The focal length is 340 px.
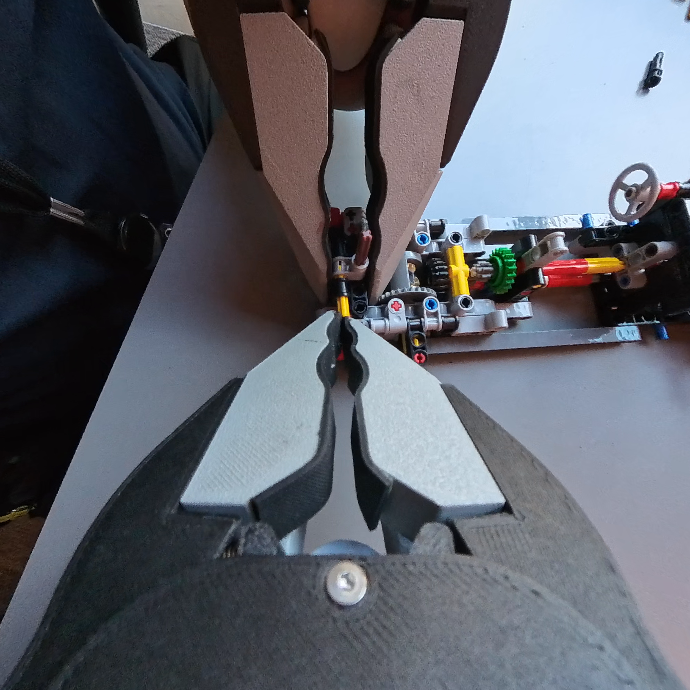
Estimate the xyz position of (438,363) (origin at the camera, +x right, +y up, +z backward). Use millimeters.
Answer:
(50, -10, -180)

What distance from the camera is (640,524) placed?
16.9 centimetres

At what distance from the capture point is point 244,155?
0.198 metres

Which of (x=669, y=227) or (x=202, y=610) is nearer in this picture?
(x=202, y=610)

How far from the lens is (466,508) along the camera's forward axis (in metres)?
0.064

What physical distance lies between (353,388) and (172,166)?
221 millimetres

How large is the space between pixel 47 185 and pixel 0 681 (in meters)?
0.220

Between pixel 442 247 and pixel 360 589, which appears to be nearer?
pixel 360 589

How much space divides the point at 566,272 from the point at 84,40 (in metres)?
0.276

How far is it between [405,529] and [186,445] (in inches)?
2.00

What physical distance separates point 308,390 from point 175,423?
0.108 meters

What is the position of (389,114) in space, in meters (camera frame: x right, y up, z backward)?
(0.015, 0.077, -0.116)

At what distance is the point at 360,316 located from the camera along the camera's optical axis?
15.5cm

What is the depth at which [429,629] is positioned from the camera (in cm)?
4.5

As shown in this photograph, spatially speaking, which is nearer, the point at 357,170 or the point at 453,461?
the point at 453,461

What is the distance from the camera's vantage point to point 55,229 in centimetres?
17.1

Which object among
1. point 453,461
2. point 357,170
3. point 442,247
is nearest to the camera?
point 453,461

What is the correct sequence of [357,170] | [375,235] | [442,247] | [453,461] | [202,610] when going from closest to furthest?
[202,610]
[453,461]
[375,235]
[442,247]
[357,170]

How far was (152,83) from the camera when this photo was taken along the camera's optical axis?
0.869 feet

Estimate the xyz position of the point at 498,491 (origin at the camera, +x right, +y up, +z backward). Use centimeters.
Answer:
(3.0, -2.9, -6.7)

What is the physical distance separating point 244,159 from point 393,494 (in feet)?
0.654

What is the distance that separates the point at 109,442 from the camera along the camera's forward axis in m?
0.163

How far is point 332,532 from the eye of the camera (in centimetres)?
16.1
